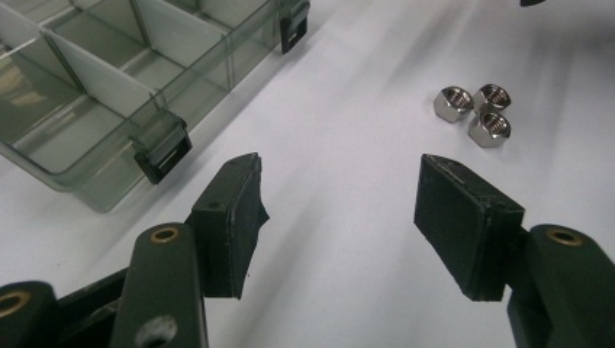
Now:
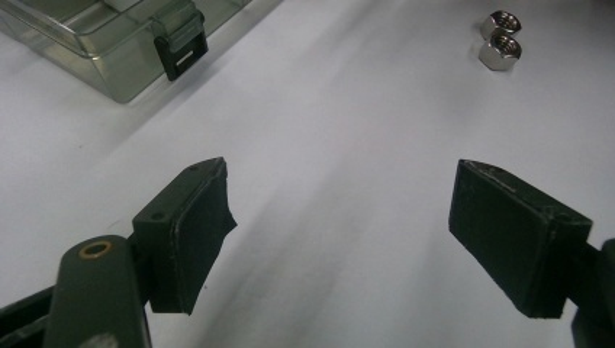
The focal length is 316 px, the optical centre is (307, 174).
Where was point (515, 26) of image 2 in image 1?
[507, 101]
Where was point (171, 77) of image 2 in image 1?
[154, 182]
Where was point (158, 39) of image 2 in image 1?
[139, 156]
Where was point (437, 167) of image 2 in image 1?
[428, 267]
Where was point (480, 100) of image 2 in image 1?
hidden
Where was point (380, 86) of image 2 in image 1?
[370, 174]
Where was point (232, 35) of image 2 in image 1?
[219, 123]
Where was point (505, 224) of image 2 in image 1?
on the gripper
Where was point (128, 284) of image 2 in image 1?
on the gripper
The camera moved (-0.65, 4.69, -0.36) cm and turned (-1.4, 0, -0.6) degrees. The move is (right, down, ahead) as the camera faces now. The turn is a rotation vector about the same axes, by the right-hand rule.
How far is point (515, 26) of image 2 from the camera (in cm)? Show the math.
Same point in image 1: (507, 101)
Lens distortion: small
With the camera's turn undone = (507, 101) rotated by (1.4, 0, 0.6) degrees = (509, 95)
Shift in y = 95 - 26 = 69 px
Pixels from centre = 95 - 174 = -79 px
Depth = (focal length × move down - pixels from centre × move ahead) / shift = (316 × 4.69 - (-79) × (-0.36)) / 69 = (1482.04 - 28.44) / 69 = 1453.6 / 69 = 21.1 cm
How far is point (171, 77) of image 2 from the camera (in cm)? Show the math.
Same point in image 1: (154, 182)
Lens distortion: small
With the camera's turn undone = (154, 182) rotated by (1.4, 0, 0.6) degrees = (154, 173)
Shift in y = 173 - 77 = 96 px
Pixels from centre = 173 - 174 = -1 px
Depth = (focal length × move down - pixels from centre × move ahead) / shift = (316 × 4.69 - (-1) × (-0.36)) / 96 = (1482.04 - 0.36) / 96 = 1481.68 / 96 = 15.4 cm
